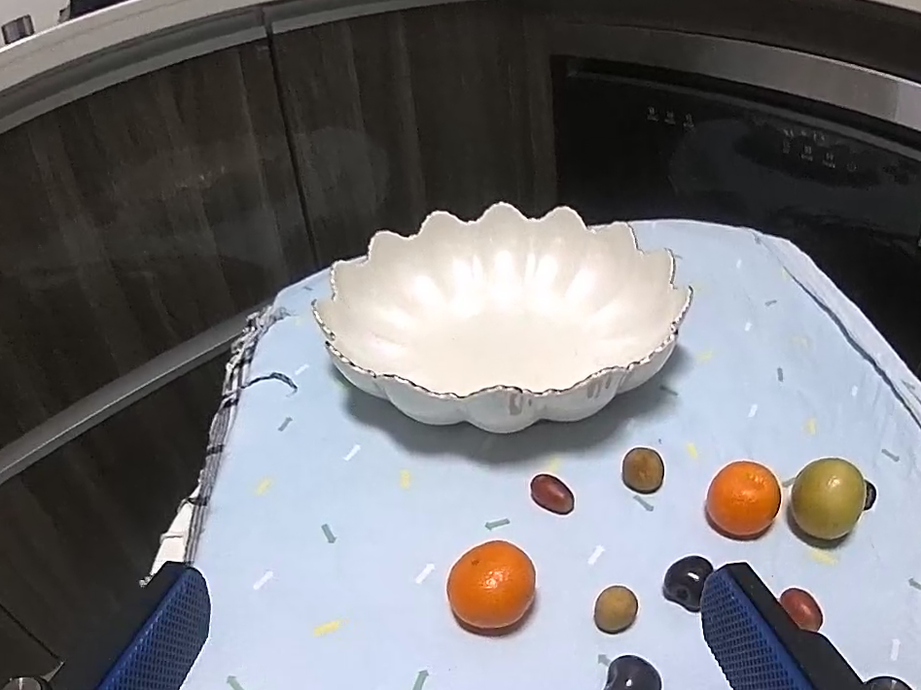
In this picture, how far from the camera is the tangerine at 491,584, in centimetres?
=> 27.8
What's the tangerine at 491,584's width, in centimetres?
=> 4.4
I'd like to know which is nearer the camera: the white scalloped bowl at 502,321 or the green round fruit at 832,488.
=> green round fruit
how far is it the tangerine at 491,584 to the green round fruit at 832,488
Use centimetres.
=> 19.8
